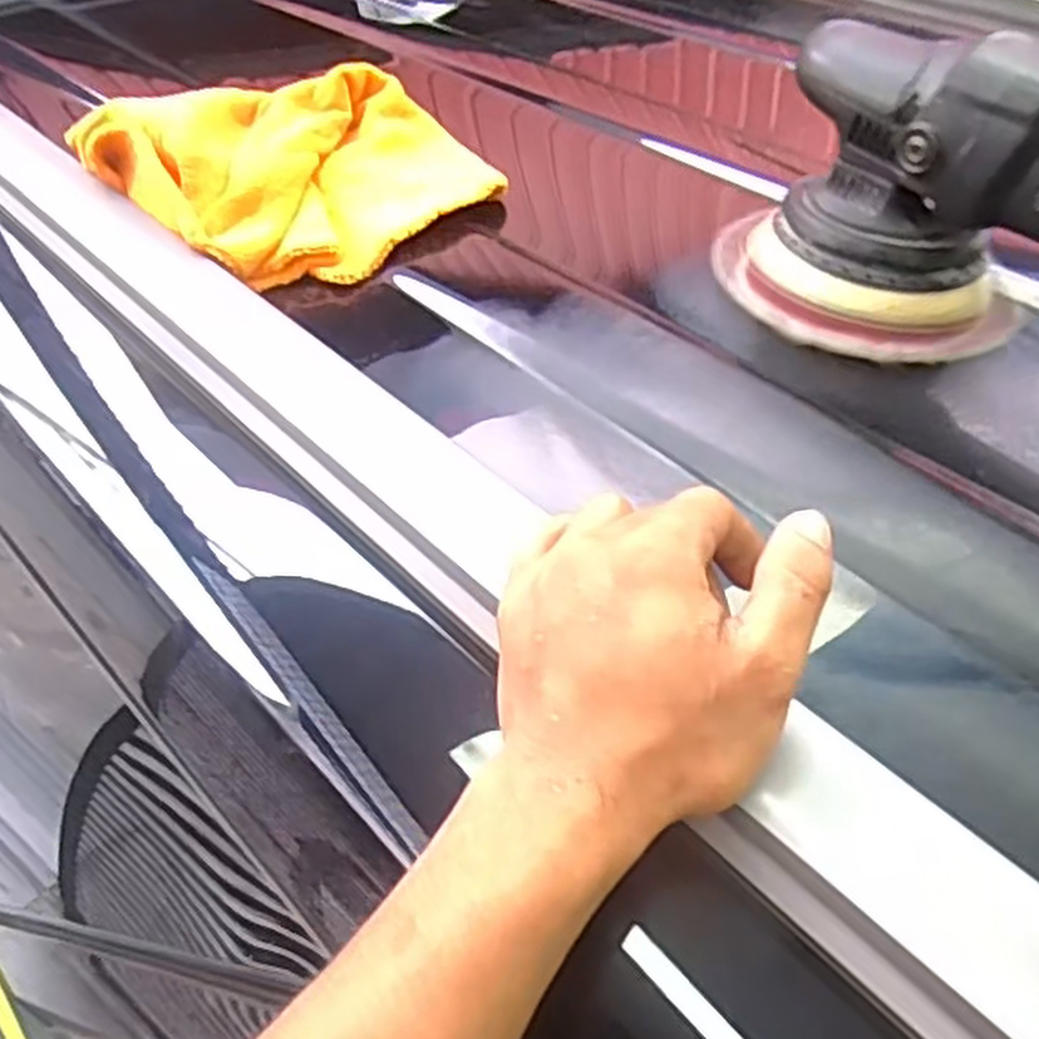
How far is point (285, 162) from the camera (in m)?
0.581
